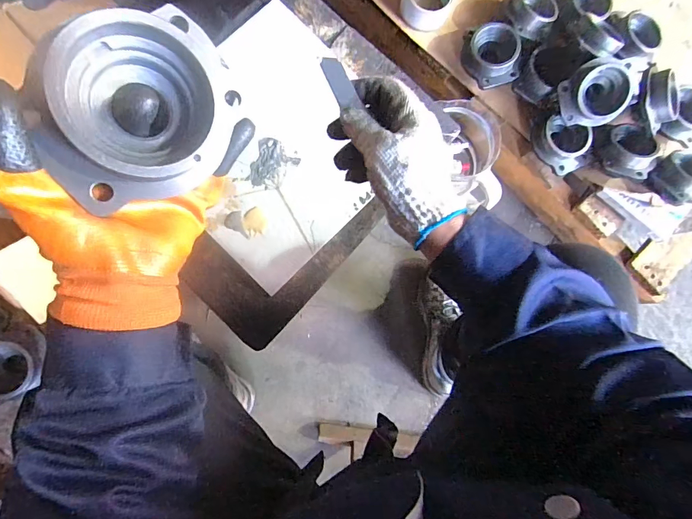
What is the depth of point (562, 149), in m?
0.704
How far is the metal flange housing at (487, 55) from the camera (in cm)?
72.8
